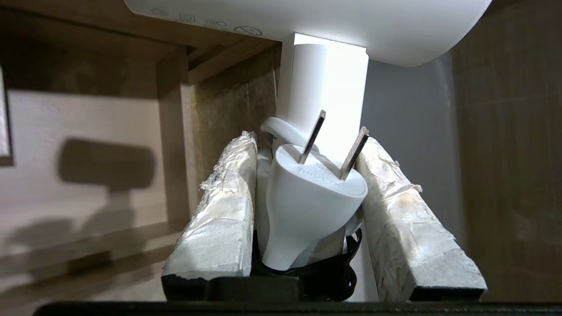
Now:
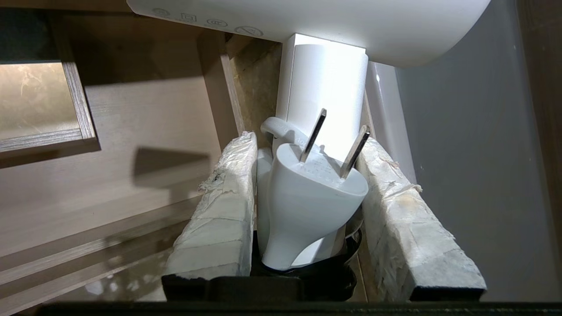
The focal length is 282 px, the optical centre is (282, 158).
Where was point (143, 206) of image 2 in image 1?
[58, 237]
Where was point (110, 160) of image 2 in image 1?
[26, 179]
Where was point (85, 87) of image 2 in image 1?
[8, 90]
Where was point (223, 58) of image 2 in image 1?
[183, 87]
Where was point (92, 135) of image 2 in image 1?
[4, 150]
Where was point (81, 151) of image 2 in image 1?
out of view
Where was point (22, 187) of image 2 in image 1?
out of view
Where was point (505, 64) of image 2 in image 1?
[442, 133]
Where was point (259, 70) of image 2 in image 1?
[219, 104]
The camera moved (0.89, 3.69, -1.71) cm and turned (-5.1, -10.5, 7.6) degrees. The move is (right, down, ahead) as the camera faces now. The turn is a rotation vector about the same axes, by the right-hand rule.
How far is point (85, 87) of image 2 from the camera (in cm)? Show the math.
In image 1: (8, 90)
Lens distortion: too large to triangulate
Estimated depth ≈ 52.2 cm
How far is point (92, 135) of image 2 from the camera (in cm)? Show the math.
In image 1: (4, 150)
Lens distortion: too large to triangulate
Estimated depth ≈ 44.7 cm
